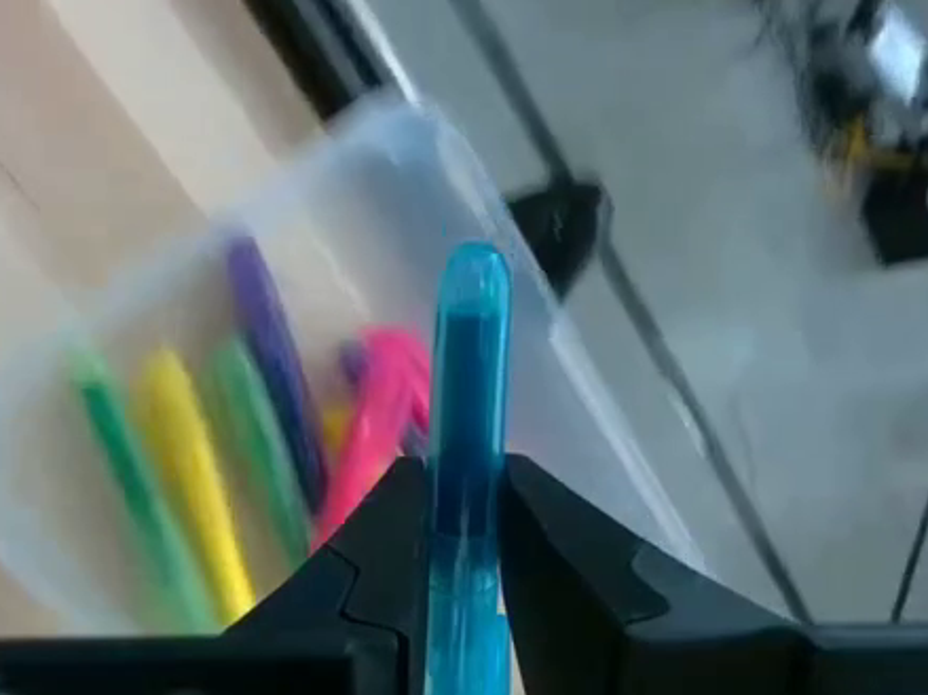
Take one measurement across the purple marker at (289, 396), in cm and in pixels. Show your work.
Actual span ≈ 7.7 cm
Edge pixels: (234, 239), (324, 496)
Span in pixels = √((324 - 234)² + (496 - 239)²) = 272 px
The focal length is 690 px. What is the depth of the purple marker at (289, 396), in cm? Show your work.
Depth = focal length × actual span / span in pixels = 690 × 7.7 / 272 = 19.5 cm
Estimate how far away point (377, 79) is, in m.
0.209
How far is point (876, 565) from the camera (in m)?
2.307
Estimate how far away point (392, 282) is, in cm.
22.0
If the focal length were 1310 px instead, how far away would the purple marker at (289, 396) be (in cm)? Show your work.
Depth = focal length × actual span / span in pixels = 1310 × 7.7 / 272 = 37.1 cm
